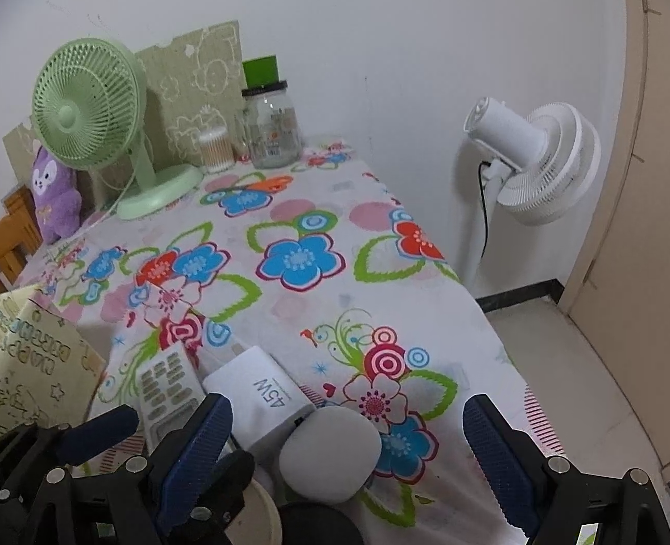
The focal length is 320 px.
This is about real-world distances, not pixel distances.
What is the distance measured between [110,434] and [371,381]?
0.524ft

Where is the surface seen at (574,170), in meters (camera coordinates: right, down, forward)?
(0.403, -0.191, 0.412)

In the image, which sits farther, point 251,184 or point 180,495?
point 251,184

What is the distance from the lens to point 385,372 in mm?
190

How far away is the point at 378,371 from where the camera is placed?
0.628ft

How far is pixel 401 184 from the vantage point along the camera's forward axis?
716 mm

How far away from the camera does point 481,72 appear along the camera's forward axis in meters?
0.558

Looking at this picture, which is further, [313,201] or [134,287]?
[313,201]

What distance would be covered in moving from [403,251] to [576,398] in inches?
40.05

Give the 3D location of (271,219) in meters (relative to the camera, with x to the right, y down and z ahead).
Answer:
(-0.073, -0.061, 0.357)

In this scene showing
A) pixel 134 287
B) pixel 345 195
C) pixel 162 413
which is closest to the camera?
pixel 162 413

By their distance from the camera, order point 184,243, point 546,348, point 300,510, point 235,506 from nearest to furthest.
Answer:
1. point 235,506
2. point 300,510
3. point 184,243
4. point 546,348

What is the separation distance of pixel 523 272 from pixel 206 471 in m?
1.205

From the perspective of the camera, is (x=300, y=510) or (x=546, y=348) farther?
(x=546, y=348)

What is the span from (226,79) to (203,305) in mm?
471

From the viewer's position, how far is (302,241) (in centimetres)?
31.5

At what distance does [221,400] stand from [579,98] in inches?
40.43

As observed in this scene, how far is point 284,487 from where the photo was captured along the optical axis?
0.457 ft

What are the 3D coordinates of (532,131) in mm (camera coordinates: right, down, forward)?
(369, -283, 480)

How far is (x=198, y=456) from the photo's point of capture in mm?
77

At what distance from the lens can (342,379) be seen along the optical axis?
192 millimetres

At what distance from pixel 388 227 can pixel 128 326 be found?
0.273m

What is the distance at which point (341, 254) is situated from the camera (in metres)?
0.291
